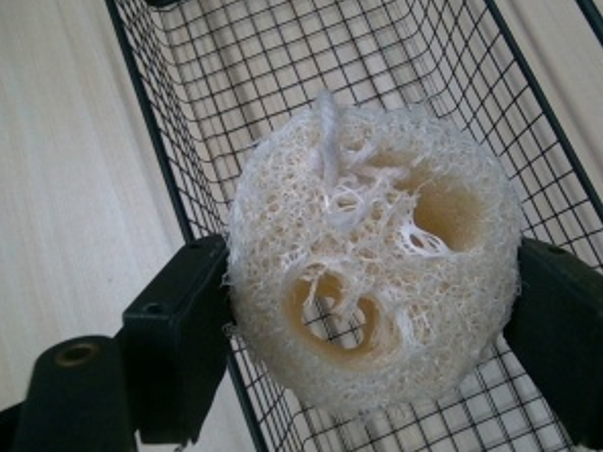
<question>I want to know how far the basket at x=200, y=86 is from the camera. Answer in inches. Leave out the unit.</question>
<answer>11</answer>
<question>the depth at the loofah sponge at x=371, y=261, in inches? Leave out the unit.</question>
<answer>3</answer>
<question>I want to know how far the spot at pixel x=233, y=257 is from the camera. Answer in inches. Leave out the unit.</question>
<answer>3</answer>
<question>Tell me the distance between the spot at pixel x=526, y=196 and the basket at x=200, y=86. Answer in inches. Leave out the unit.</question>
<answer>8</answer>
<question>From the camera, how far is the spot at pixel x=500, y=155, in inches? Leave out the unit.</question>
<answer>10</answer>
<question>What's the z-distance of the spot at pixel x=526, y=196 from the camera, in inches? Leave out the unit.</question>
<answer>9</answer>
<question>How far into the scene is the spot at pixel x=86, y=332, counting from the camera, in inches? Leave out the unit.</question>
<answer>10</answer>
